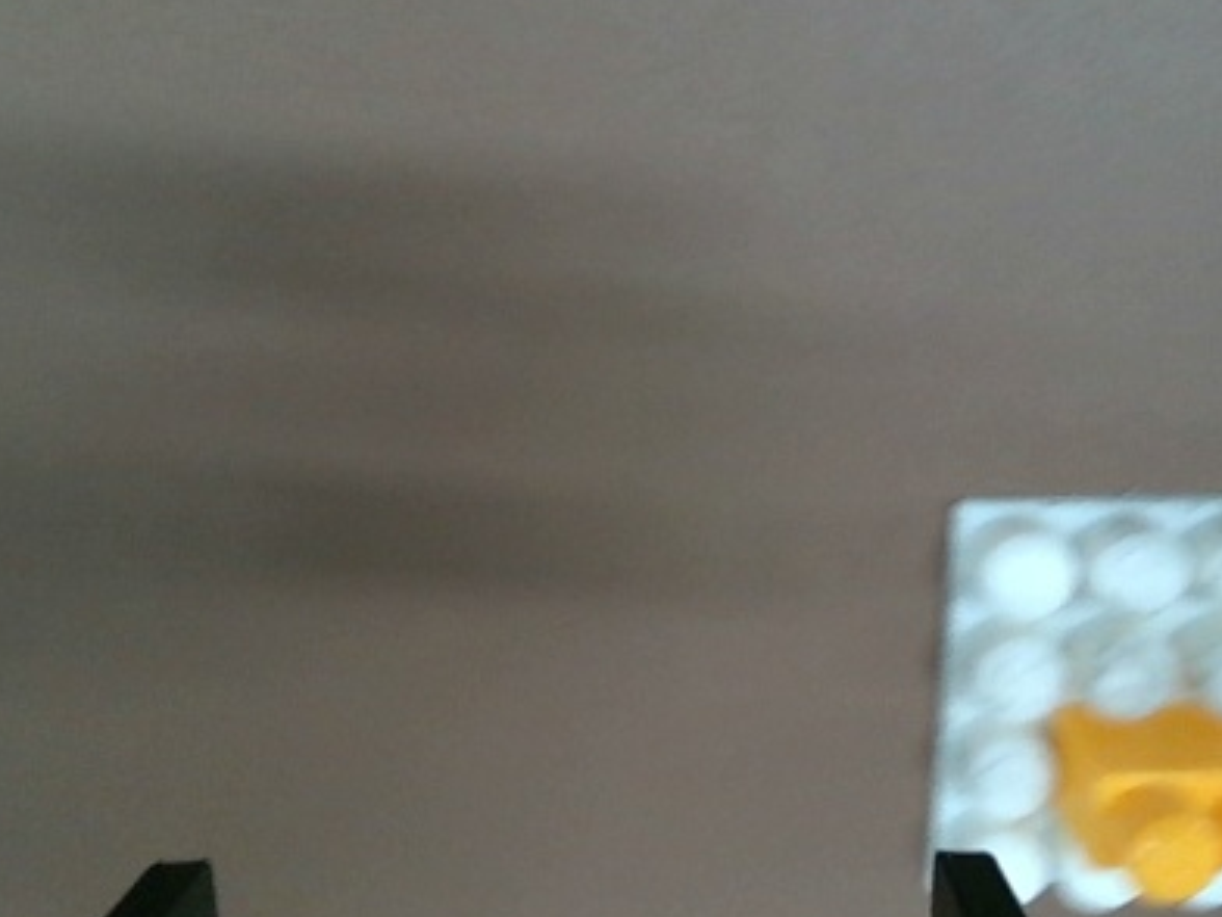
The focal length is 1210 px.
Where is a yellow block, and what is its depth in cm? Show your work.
Pixel: (1170, 796)
Endpoints: (1193, 706), (1193, 893)
Size in pixels = 893 − 706 = 187 px
True size ≈ 5.1 cm
Distance from the camera = focal length × true size / size in pixels = 1210 × 5.1 / 187 = 33.0 cm
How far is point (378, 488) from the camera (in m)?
0.341
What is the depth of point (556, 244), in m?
0.322
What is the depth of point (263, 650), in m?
0.354
